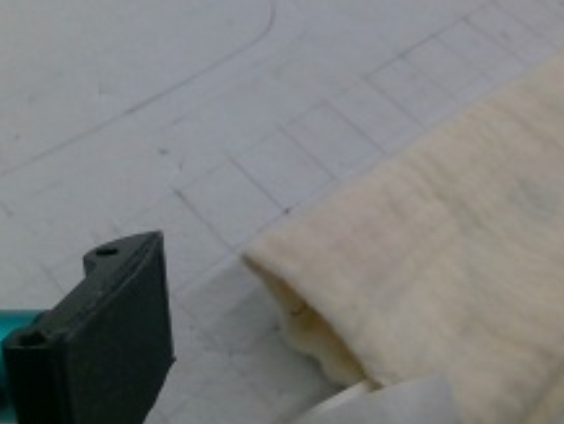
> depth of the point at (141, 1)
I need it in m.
0.203 meters.
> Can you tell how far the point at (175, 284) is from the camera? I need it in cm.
14.5 centimeters.
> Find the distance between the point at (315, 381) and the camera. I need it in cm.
13.4 centimeters.
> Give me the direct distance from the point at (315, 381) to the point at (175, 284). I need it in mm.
43 millimeters.
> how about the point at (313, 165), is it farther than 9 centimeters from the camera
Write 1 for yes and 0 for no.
1
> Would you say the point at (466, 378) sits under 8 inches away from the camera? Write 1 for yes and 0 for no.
1
